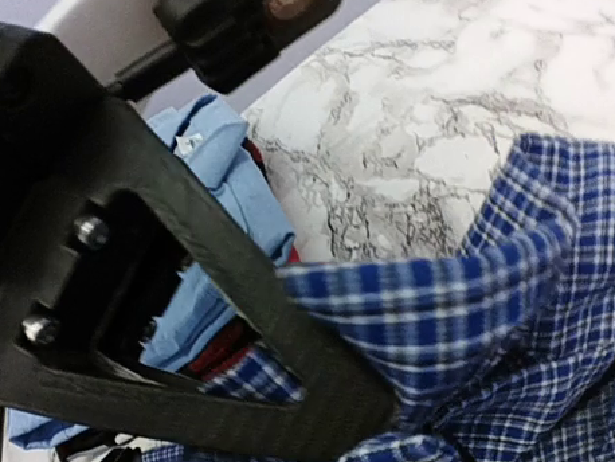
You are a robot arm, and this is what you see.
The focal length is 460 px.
Prompt: Give me the depth of the spot at pixel (262,137).
Response: 41.4 cm

Prompt: From the camera's point of view, how much farther is the spot at pixel (300,224) than the spot at pixel (59,348)?
Response: 23.0 cm

Prompt: please estimate depth for the spot at pixel (23,344)
Response: 6.9 cm

Prompt: At what distance from the camera does the spot at pixel (241,388) appear?
Response: 8.0 cm

Prompt: how far away is the spot at pixel (241,388) from the spot at pixel (128,237)
Response: 3.6 cm

Prompt: Let me know the depth of the spot at pixel (128,237).
Response: 8.4 cm

